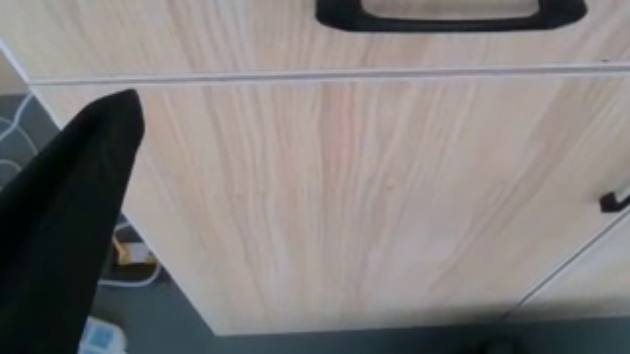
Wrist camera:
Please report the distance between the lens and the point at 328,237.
608 mm

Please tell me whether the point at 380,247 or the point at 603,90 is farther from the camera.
the point at 380,247

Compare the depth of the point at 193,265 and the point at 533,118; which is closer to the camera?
the point at 533,118

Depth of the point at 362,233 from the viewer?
602 mm

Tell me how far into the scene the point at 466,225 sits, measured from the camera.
597 mm

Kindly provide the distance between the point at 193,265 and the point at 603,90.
424 mm

